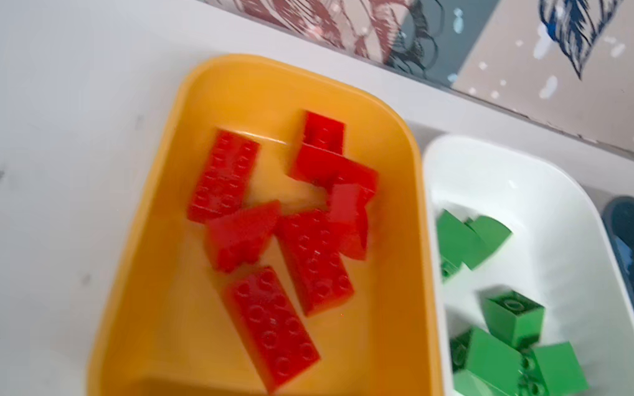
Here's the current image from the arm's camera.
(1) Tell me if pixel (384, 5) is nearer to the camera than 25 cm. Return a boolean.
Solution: False
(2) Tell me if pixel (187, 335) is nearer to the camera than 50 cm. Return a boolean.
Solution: True
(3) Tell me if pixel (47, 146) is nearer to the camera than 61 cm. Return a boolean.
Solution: True
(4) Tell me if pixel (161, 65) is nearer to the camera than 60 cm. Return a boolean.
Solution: True
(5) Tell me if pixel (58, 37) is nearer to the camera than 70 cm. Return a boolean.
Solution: True
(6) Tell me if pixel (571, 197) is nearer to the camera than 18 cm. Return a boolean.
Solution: False
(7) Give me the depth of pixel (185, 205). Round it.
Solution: Approximately 28 cm.
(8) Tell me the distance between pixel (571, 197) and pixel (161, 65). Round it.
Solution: Approximately 35 cm.
